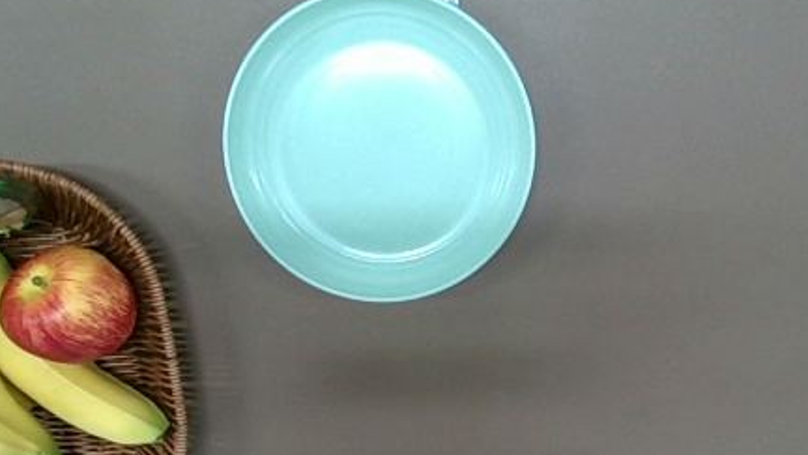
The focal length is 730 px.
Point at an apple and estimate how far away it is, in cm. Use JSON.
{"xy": [70, 306], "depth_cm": 44.5}
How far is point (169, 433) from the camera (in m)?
0.522
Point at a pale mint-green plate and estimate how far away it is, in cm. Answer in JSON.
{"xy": [380, 141], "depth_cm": 47.9}
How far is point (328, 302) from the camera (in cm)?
51.5
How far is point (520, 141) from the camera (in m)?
0.465
